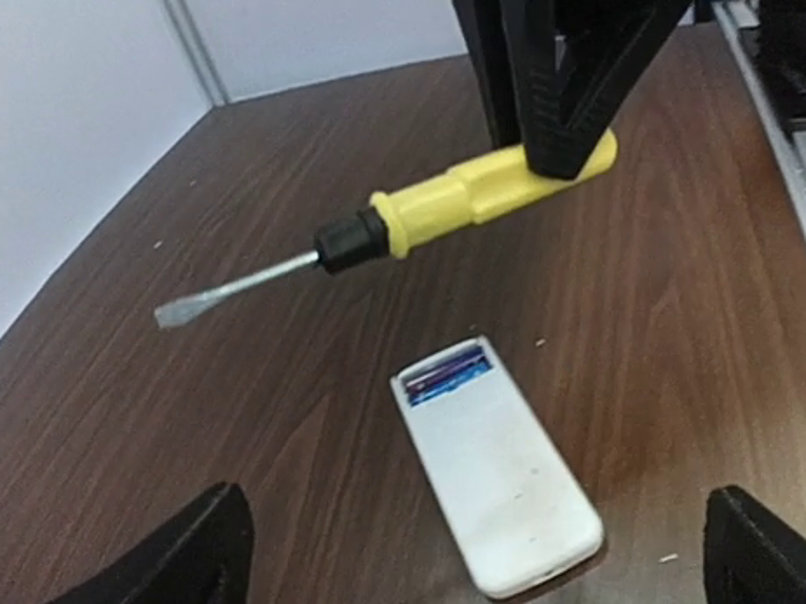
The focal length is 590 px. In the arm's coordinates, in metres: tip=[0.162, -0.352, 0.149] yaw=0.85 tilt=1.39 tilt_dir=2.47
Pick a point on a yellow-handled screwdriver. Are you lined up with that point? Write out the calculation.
Yellow-handled screwdriver: at (496, 184)
Spot straight below the gripper: below the picture
Error right in the picture ≈ 0.007 m
Error up in the picture ≈ 0.098 m
Picture right, in the arm's axes = (cos(yaw), sin(yaw)) = (cos(0.85), sin(0.85)) = (0.660, 0.751)
Picture up, in the arm's axes = (-sin(yaw), cos(yaw)) = (-0.751, 0.660)
Move = error right × picture right + error up × picture up = 0.007 × (0.660, 0.751) + 0.098 × (-0.751, 0.660) = (-0.069, 0.070) m
Target = tip + move = (0.162, -0.352) + (-0.069, 0.070) = (0.093, -0.282) m
Length of the move = √((-0.069)² + 0.070²) = 0.098 m
Lined up (within 0.02 m)? 0.098 ≥ 0.02, so no
